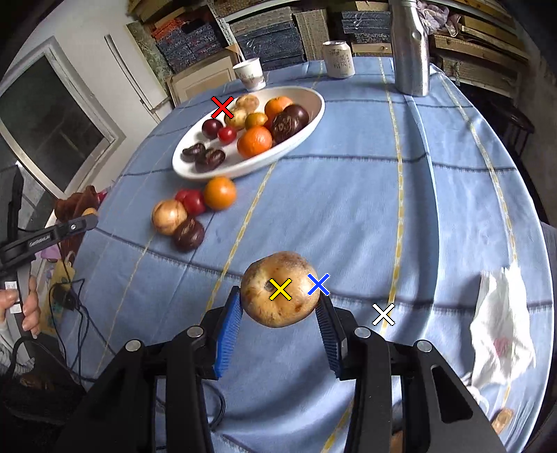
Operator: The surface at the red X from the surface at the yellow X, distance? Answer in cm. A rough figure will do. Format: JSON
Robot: {"value_cm": 41}
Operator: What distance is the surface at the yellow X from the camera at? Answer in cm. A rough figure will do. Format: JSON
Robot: {"value_cm": 10}
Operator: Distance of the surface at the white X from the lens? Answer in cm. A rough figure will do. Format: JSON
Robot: {"value_cm": 14}
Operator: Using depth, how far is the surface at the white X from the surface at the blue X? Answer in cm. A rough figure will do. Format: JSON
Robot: {"value_cm": 7}
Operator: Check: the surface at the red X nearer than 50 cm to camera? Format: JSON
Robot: {"value": true}
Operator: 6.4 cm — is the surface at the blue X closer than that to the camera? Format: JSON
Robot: {"value": false}
